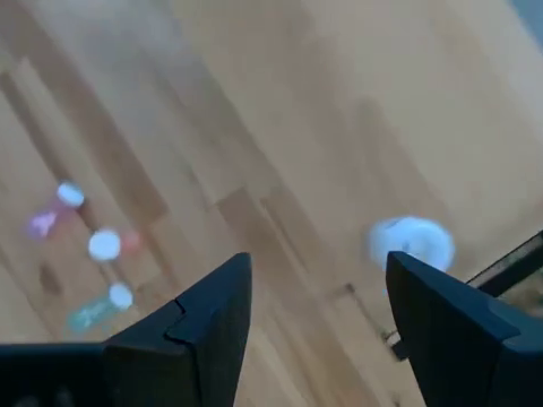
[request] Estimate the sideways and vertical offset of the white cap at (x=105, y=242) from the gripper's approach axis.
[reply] 18.0 centimeters left and 9.4 centimeters down
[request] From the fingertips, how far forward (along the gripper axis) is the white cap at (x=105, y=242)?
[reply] about 20.3 centimeters
